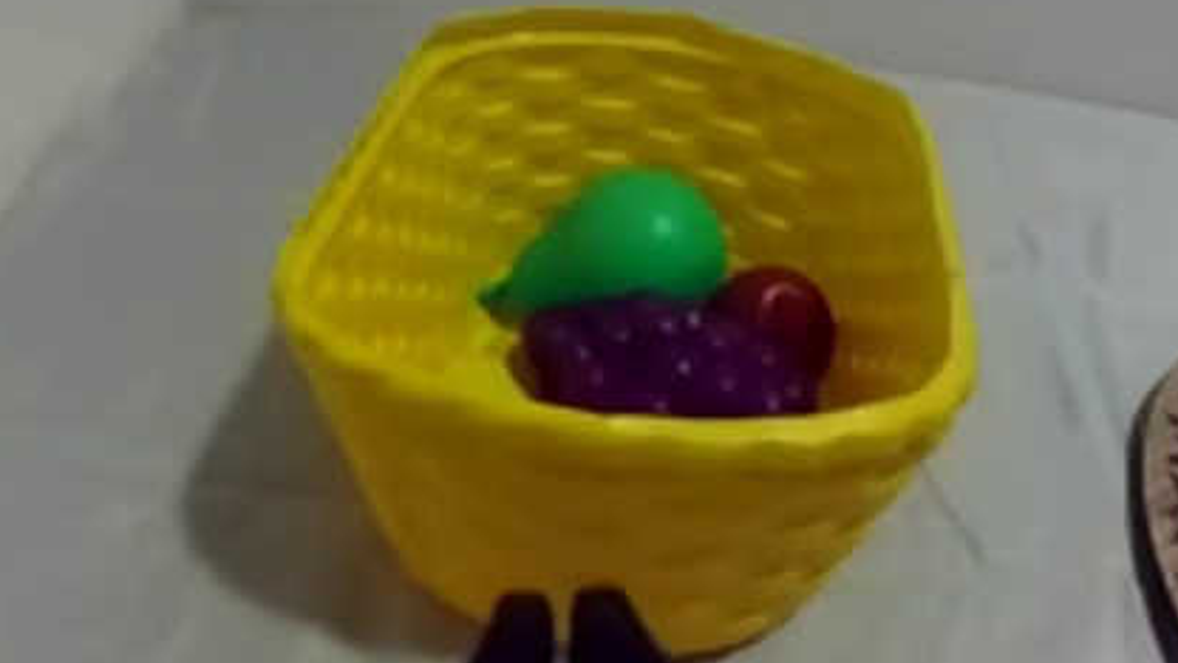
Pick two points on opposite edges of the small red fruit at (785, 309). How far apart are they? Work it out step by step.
True size ~ 4.4 cm
Edge pixels: (735, 275), (835, 344)
Size in pixels = sqrt((835 - 735)**2 + (344 - 275)**2) = 121 px
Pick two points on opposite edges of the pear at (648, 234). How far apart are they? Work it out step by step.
True size ~ 7.8 cm
Edge pixels: (519, 253), (720, 225)
Size in pixels = sqrt((720 - 519)**2 + (253 - 225)**2) = 203 px
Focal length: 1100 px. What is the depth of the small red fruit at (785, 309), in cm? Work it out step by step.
Depth = focal length * true size / size in pixels = 1100 * 4.4 / 121 = 40.0 cm
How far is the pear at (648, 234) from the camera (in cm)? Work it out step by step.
Depth = focal length * true size / size in pixels = 1100 * 7.8 / 203 = 42.3 cm
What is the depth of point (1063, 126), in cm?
58.4
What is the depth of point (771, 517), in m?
0.259
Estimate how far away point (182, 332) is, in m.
0.426
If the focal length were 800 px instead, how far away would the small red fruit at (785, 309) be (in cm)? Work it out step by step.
Depth = focal length * true size / size in pixels = 800 * 4.4 / 121 = 29.1 cm
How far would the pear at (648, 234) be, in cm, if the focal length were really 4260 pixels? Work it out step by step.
Depth = focal length * true size / size in pixels = 4260 * 7.8 / 203 = 163.7 cm
